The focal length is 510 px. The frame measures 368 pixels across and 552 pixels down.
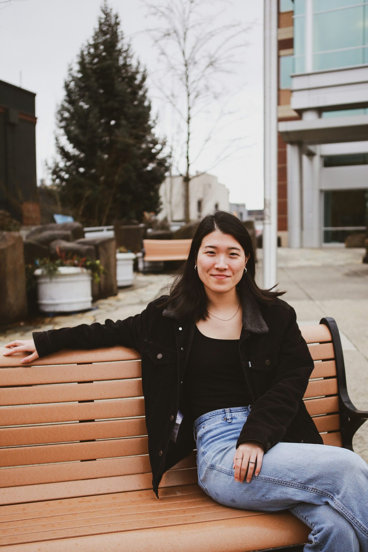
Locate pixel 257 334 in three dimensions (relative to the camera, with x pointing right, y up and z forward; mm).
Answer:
(304, -242, 2105)

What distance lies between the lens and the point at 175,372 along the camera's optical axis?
6.82 feet

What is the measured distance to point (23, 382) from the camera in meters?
2.16

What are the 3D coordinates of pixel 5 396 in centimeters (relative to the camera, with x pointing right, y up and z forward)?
(-75, -51, 214)

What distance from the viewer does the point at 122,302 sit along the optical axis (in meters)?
8.34

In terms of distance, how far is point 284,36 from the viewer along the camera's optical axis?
7.58 m

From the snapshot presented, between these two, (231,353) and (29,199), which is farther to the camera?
(29,199)

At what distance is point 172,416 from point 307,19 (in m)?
8.30

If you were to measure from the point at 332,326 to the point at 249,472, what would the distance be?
0.94 m

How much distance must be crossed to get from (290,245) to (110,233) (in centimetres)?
1021

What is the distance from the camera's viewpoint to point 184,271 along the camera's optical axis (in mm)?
2342

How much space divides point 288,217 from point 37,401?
20.0m

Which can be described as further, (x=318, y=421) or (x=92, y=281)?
(x=92, y=281)

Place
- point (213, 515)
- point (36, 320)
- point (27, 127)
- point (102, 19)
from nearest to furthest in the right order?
point (213, 515), point (27, 127), point (102, 19), point (36, 320)

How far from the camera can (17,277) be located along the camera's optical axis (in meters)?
6.32

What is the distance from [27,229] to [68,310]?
130cm

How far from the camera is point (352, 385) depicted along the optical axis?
4.13 meters

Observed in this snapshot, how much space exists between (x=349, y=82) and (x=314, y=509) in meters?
7.70

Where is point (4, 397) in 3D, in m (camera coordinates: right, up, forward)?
(-0.75, -0.51, 2.14)

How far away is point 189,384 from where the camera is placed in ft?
7.01

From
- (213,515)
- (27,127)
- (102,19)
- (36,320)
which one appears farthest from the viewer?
(36,320)

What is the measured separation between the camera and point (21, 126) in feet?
14.6
